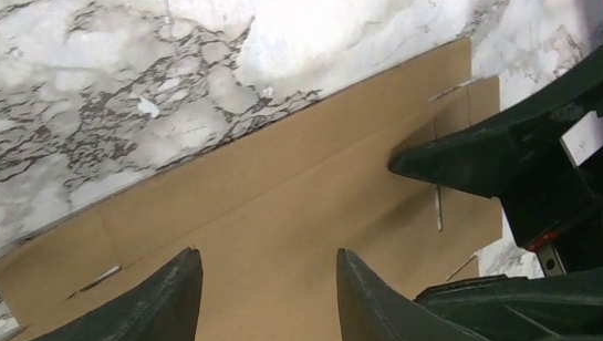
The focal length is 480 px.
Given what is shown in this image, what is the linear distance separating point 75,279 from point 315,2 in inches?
6.06

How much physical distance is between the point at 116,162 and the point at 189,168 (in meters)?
0.029

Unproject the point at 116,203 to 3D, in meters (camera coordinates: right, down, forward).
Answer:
(-0.069, 0.012, 0.177)

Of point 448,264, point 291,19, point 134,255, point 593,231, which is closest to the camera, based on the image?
point 134,255

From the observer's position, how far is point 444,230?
326 mm

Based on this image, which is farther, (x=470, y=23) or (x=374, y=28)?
(x=470, y=23)

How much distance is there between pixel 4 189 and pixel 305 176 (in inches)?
5.06

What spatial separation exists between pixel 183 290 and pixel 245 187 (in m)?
0.100

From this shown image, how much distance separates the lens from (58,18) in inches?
6.10

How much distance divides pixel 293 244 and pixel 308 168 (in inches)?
1.51

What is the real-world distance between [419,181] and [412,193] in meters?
0.018

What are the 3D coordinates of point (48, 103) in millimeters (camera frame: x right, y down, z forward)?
(-84, -22, 157)

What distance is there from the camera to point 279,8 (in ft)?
0.685

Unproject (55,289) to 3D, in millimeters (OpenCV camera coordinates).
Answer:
(-89, 43, 168)

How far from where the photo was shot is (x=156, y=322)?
0.093 meters

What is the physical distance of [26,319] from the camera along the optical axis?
0.535ft

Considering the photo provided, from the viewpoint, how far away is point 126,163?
0.583 ft

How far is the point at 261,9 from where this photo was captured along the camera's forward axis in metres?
0.203

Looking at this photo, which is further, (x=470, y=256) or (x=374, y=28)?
(x=470, y=256)

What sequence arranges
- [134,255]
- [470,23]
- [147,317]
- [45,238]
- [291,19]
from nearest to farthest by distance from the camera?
[147,317] → [45,238] → [134,255] → [291,19] → [470,23]

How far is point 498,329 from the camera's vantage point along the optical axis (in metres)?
0.204

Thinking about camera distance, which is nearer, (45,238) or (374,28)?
(45,238)

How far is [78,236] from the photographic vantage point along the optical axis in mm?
170
